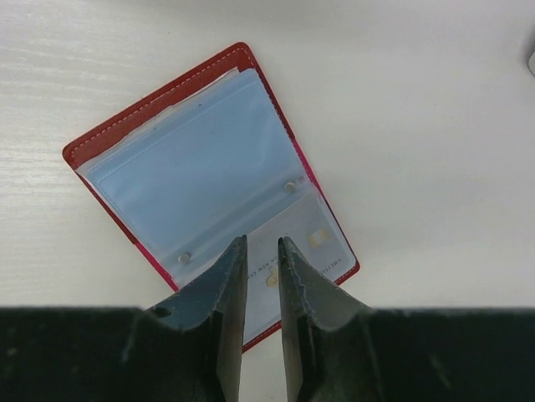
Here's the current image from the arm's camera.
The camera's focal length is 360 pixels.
The distance from the fingertips to the card holder located at x=197, y=175 is 5.7cm.
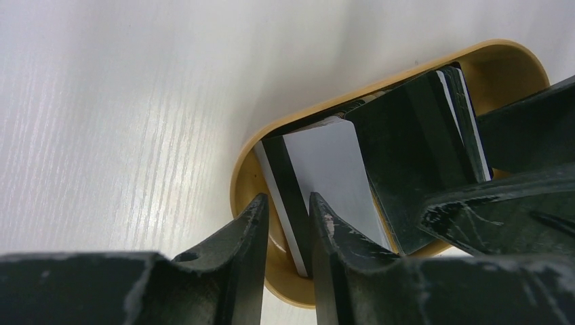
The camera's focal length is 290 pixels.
The distance from the fingertips to the wooden tray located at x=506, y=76 is 15.3cm.
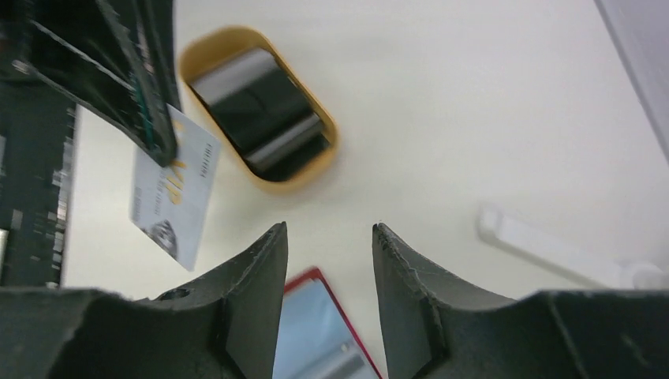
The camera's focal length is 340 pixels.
The distance from the fingertips to the card holder located at x=266, y=114 is 22.3cm.
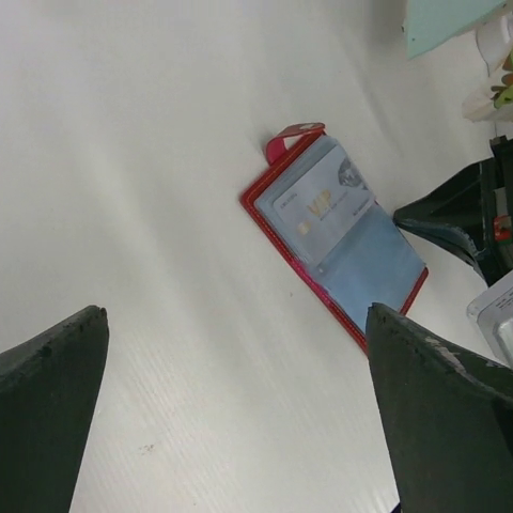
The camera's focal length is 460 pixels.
The distance from the fingertips to the pale VIP credit card is 20.4cm.
